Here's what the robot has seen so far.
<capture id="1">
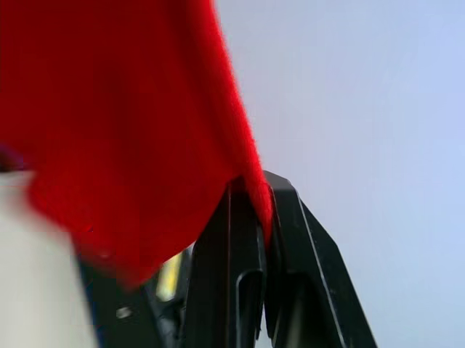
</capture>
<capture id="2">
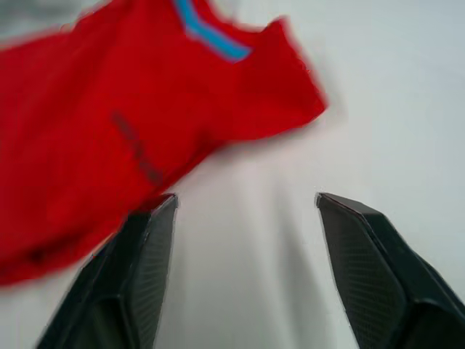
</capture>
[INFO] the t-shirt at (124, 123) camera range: 17 cm
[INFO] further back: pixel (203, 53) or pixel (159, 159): pixel (203, 53)
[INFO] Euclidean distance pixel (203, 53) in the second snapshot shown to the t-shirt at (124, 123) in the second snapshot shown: 8 cm
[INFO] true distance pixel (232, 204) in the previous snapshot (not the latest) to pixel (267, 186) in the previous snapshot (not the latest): 1 cm
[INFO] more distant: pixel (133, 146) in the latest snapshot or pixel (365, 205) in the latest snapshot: pixel (133, 146) in the latest snapshot
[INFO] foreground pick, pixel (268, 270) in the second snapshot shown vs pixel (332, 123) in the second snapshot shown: pixel (268, 270) in the second snapshot shown
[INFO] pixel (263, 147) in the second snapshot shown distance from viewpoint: 16 cm
